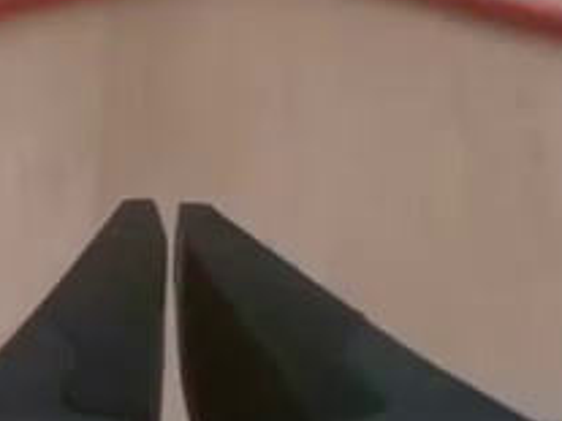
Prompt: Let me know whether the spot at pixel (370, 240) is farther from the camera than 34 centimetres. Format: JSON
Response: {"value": false}

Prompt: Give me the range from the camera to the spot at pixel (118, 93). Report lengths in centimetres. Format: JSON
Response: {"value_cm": 22.5}

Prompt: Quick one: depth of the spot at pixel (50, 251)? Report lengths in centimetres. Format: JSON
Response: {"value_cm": 20.2}

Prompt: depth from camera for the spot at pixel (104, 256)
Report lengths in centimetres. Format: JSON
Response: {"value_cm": 8.8}

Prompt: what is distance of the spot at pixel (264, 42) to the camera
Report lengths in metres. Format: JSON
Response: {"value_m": 0.244}

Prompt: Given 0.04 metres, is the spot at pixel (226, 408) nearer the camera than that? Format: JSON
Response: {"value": false}

